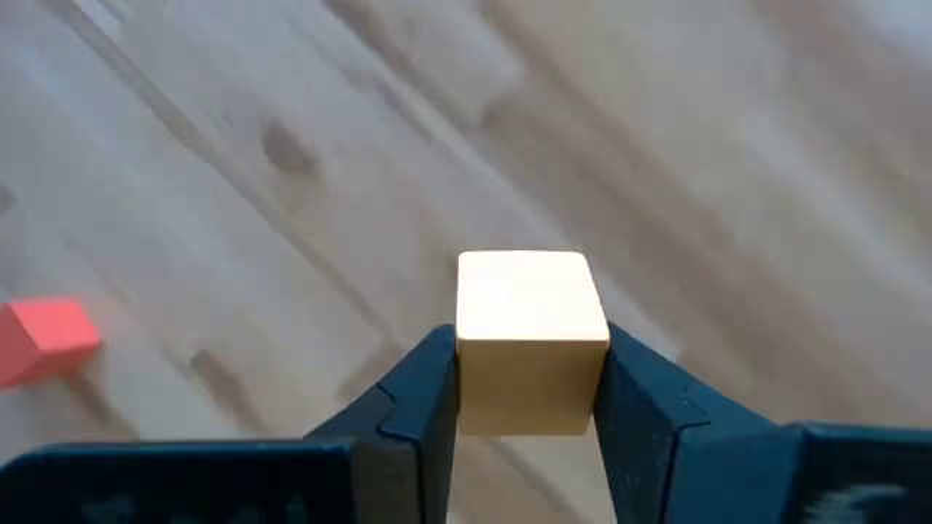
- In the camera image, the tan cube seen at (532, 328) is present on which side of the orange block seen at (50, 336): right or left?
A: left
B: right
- B: right
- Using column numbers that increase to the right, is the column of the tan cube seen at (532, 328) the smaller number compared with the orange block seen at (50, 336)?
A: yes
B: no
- B: no
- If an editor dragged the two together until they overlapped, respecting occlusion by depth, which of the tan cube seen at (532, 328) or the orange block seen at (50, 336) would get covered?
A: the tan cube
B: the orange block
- B: the orange block
